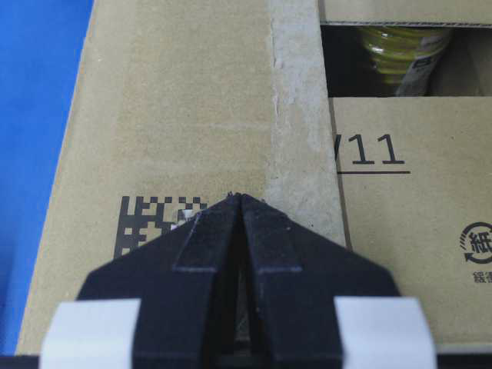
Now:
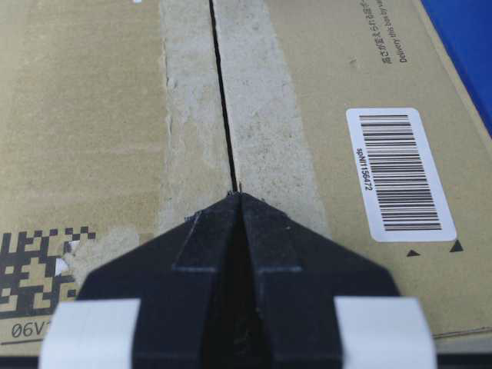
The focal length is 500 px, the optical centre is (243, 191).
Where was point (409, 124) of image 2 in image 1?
out of view
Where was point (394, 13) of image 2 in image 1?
out of view
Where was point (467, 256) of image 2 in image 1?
out of view
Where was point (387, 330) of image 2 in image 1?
on the gripper
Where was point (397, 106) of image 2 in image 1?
out of view
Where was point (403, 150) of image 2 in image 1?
out of view
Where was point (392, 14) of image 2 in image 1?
out of view
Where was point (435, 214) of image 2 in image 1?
out of view
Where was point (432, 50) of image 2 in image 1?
out of view
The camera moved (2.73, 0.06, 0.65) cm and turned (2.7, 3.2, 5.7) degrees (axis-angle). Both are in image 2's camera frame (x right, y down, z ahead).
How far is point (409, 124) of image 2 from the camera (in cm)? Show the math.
Same point in image 1: out of view, so can't triangulate
Estimated depth ≈ 18.2 cm
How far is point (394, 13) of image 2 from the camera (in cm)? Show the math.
Same point in image 1: out of view, so can't triangulate
Estimated depth ≈ 20.3 cm
